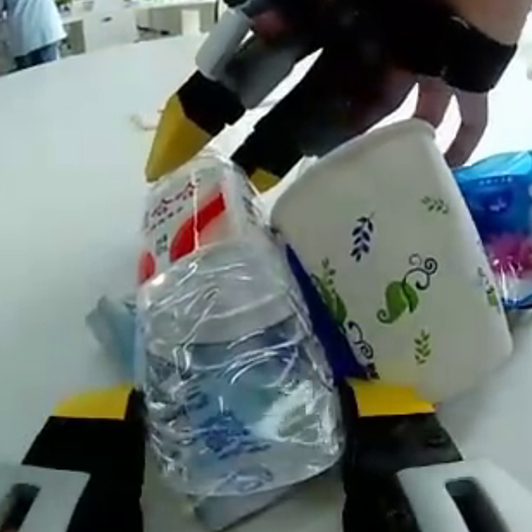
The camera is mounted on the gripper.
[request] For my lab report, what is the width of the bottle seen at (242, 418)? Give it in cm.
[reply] 5.0 cm
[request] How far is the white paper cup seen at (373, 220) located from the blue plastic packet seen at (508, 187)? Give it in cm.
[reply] 8.5 cm
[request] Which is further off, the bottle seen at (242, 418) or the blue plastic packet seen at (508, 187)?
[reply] the blue plastic packet
